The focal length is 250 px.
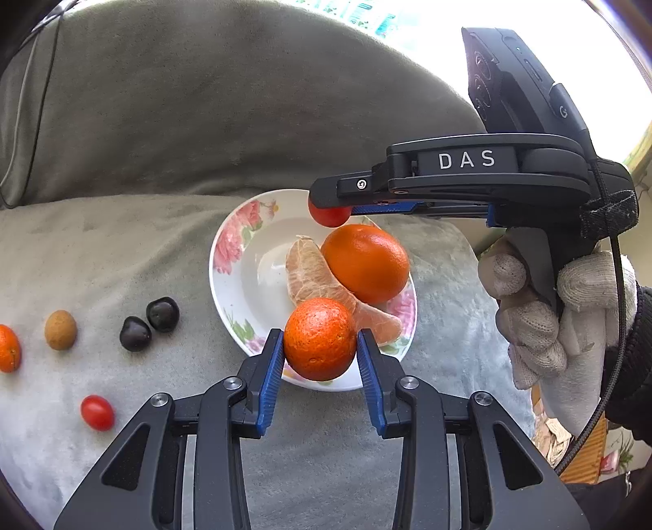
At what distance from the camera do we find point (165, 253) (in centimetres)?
17.3

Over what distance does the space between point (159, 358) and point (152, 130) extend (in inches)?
7.56

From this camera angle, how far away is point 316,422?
0.520 ft

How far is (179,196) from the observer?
8.18 inches

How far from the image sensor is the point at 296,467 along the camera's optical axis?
5.25 inches

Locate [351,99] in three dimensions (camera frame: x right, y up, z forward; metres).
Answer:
(0.029, 0.163, 0.197)

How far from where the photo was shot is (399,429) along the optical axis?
0.201 ft

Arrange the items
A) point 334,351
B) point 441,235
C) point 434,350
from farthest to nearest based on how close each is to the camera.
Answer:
point 441,235 > point 434,350 > point 334,351

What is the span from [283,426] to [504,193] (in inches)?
7.12

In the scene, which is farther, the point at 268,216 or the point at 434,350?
the point at 434,350

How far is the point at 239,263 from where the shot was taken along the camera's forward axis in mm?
181

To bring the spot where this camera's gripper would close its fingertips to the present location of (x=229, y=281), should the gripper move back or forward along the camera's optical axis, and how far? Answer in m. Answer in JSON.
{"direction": "forward", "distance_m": 0.035}

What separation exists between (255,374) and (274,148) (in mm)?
219

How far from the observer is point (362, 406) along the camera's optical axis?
0.584 ft

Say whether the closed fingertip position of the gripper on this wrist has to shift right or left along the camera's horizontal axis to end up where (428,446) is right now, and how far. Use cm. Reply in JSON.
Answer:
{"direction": "right", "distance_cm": 2.7}

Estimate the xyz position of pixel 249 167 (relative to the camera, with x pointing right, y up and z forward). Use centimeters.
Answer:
(-7.5, 10.9, 24.1)

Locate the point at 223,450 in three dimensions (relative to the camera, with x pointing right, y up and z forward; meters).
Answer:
(-0.024, -0.044, 0.046)

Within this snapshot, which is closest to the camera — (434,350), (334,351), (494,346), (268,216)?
(334,351)

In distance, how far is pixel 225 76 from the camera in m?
0.15

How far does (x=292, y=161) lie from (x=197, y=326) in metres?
0.19

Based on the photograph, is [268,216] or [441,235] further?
[441,235]

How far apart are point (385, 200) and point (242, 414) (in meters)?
0.11

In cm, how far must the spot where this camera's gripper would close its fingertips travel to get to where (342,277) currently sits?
6.4

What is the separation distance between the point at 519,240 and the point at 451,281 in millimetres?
240

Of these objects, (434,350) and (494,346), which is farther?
(494,346)

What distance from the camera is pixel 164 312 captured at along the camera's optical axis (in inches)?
5.55

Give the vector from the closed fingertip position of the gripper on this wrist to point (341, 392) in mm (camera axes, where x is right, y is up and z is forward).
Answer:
(16, -60, 47)
